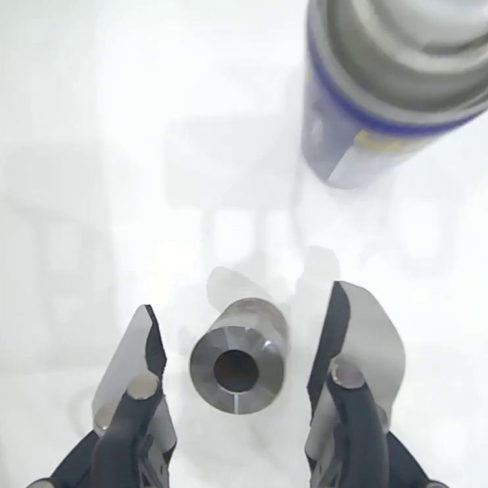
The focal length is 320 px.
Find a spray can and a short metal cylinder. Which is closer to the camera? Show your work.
Spray can: at (418, 38), depth ≈ 4.6 cm
Short metal cylinder: at (238, 363), depth ≈ 12.6 cm
Depths: 4.6 < 12.6
Answer: spray can
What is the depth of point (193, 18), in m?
0.14
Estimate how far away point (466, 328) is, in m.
0.15
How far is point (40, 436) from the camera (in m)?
0.22
